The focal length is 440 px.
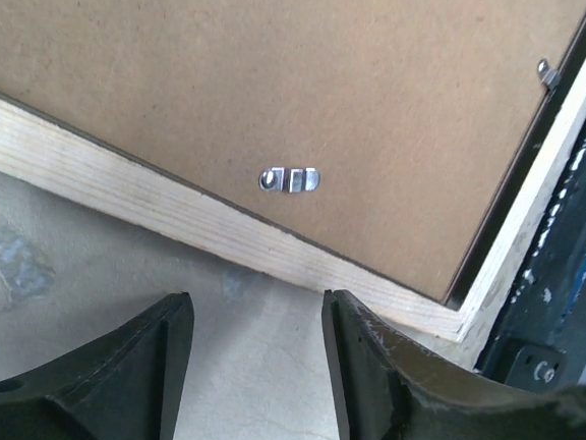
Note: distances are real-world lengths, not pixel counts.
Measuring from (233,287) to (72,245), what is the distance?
5.7cm

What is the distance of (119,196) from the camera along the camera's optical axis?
0.363ft

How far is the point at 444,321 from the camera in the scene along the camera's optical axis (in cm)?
20.1

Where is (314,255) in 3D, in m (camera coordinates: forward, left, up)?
(0.150, -0.007, -0.012)

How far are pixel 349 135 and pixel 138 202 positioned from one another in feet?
0.258

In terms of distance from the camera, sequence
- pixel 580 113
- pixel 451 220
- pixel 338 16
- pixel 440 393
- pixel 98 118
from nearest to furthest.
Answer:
pixel 440 393, pixel 98 118, pixel 338 16, pixel 451 220, pixel 580 113

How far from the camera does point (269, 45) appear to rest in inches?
5.24

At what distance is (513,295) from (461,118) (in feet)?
0.435

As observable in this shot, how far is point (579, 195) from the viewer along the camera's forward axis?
0.270 metres

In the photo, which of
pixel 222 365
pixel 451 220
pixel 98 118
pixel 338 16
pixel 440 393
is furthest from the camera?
pixel 451 220

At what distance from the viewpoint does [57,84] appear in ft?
0.347

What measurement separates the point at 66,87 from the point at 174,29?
3.2cm

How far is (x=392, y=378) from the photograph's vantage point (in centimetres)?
7.6

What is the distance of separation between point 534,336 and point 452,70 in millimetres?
196

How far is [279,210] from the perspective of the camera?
15.0 centimetres

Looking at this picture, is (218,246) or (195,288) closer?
(218,246)

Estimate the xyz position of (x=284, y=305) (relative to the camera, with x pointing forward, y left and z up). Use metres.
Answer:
(0.173, 0.004, -0.034)

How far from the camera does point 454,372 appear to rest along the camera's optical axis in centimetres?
8.1

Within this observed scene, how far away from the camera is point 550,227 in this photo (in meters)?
0.263

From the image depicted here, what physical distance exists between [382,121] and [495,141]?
0.071m

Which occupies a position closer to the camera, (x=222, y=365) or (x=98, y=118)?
(x=98, y=118)

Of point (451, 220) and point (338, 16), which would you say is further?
point (451, 220)

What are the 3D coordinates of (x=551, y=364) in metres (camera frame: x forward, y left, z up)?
(0.294, -0.174, -0.097)
